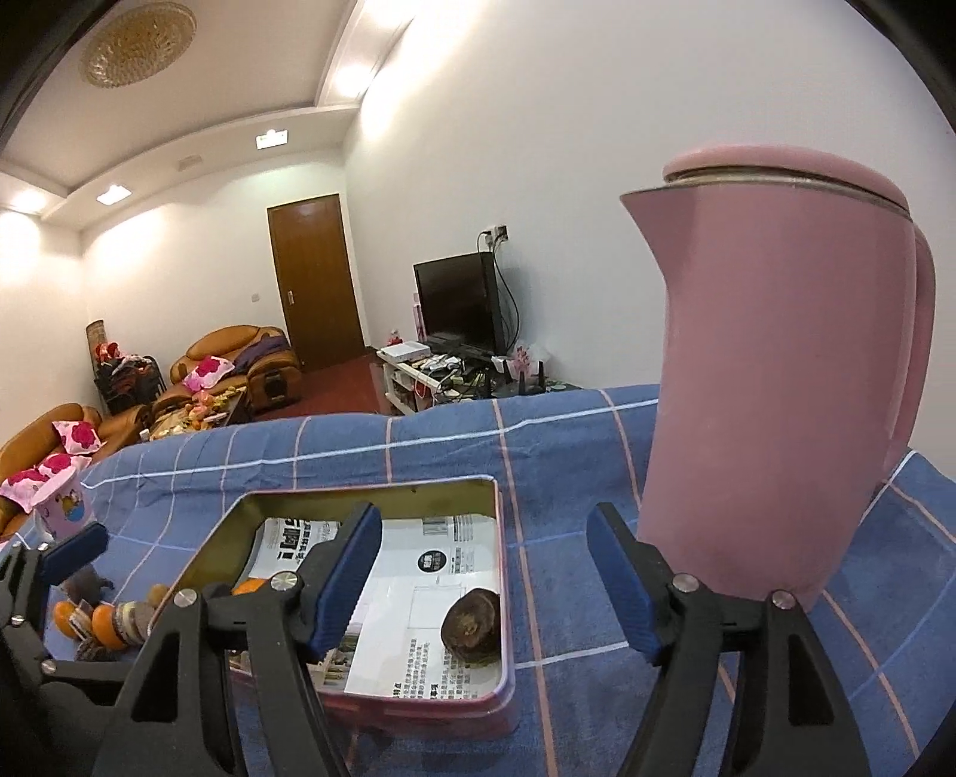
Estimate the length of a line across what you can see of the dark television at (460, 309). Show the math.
Actual size ≈ 42.7 cm
Opposite edges: (452, 257), (466, 345)
Apparent size = √((466 − 452)² + (345 − 257)²) = 89 px
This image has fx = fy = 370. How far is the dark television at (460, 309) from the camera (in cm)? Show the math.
Distance from the camera = focal length × actual size / apparent size = 370 × 42.7 / 89 = 177.5 cm
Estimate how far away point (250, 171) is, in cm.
294.8
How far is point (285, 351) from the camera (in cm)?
309.2
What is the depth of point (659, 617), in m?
0.064
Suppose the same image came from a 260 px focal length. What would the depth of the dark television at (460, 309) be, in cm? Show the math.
Distance from the camera = focal length × actual size / apparent size = 260 × 42.7 / 89 = 124.7 cm
